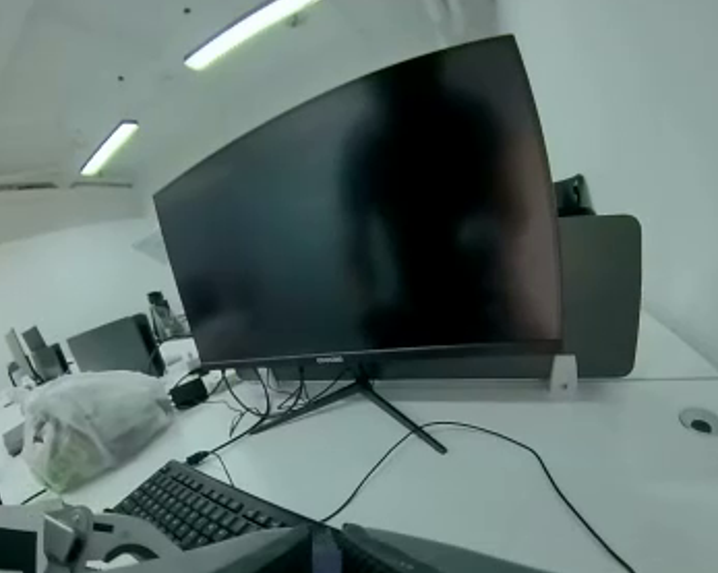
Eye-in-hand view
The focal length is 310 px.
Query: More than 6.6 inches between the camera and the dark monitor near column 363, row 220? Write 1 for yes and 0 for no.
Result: 1
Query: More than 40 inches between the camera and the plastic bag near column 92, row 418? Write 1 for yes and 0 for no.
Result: 0
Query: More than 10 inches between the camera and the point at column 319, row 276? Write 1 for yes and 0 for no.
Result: 1
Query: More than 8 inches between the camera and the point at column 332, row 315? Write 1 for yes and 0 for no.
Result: 1
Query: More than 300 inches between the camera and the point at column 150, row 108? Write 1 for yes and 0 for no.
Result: 0
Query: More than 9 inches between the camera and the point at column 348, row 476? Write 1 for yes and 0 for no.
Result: 1
